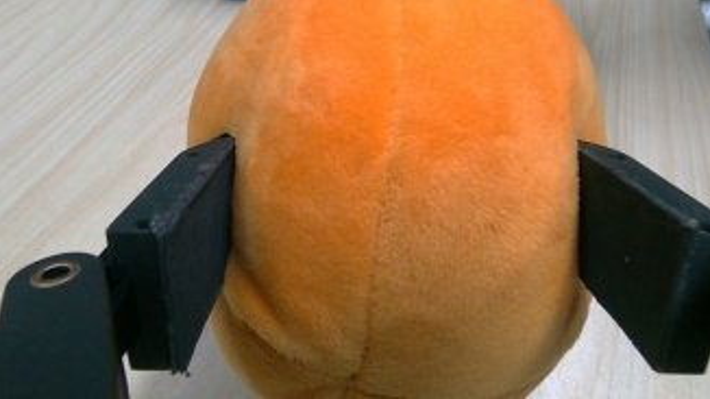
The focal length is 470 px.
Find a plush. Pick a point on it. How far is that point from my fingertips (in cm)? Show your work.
Where the fingertips would meet: pixel (395, 169), depth ≈ 11.4 cm
Plush: pixel (397, 88), depth ≈ 7.3 cm
Ahead = object depth - fingertip depth = 7.3 - 11.4 = -4.1 cm
Right of the fingertips ≈ -0.3 cm
Down from the fingertips ≈ -1.5 cm
Distance = sqrt(ahead^2 + right^2 + down^2) = sqrt((-4.1)^2 + (-0.3)^2 + (-1.5)^2) = 4.4 cm
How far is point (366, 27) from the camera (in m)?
0.077
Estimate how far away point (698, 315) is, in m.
0.064
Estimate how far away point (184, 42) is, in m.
0.271
